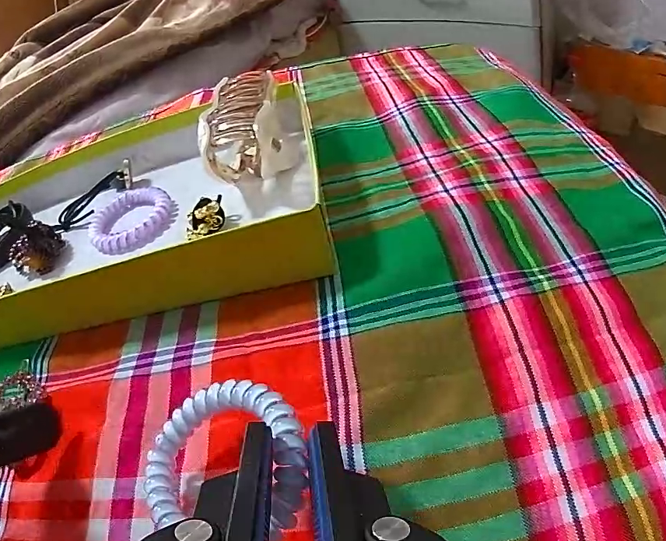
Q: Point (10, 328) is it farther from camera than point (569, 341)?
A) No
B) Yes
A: B
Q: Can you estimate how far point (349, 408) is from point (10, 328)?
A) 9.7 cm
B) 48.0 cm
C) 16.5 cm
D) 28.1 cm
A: C
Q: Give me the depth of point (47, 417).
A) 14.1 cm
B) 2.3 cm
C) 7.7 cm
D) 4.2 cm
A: A
